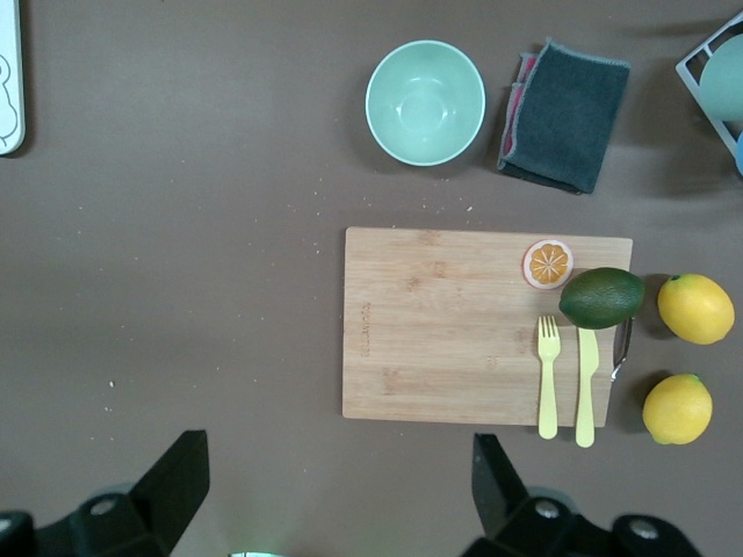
Relative to my fingers, the cutting board at <442, 310> is on my right.
The straight-line distance between the gripper tips and the yellow plastic fork is 415 mm.
Measured at the fingertips, my distance to the knife at <586, 337> is 446 mm.
